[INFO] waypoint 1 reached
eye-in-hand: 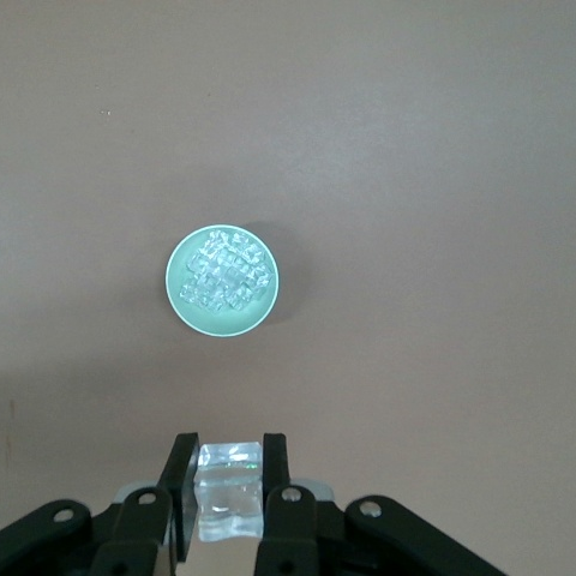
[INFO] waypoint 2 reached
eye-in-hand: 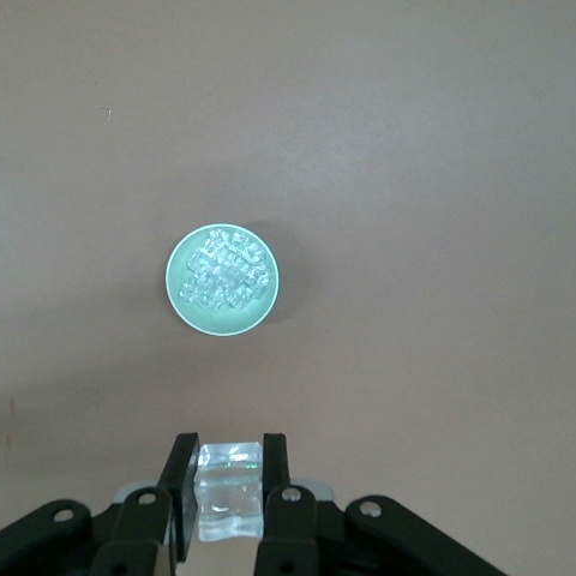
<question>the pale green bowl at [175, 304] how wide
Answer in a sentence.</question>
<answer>The pale green bowl at [175, 304] is roughly 137 millimeters across.</answer>
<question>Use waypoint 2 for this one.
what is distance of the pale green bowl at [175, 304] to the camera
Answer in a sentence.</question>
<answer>The camera sees the pale green bowl at [175, 304] at a depth of 564 millimeters.</answer>
